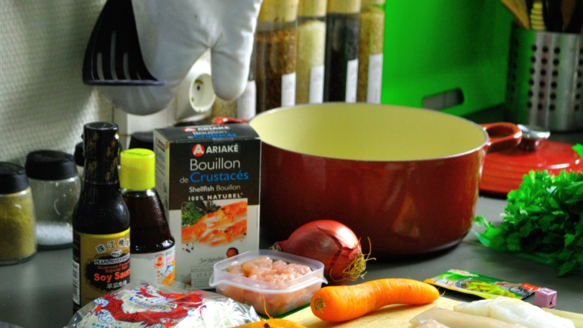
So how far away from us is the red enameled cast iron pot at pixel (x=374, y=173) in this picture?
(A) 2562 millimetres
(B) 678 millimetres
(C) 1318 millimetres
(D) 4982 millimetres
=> C
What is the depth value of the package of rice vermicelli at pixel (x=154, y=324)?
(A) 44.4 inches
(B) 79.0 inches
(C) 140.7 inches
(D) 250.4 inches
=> A
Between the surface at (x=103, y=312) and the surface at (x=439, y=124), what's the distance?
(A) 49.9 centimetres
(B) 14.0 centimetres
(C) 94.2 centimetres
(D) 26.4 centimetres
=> A
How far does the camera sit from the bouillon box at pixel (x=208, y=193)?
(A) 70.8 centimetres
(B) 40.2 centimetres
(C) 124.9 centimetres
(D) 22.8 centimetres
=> C
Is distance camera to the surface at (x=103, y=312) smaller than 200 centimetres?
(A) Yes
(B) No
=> A
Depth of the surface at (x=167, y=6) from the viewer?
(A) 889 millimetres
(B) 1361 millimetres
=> B
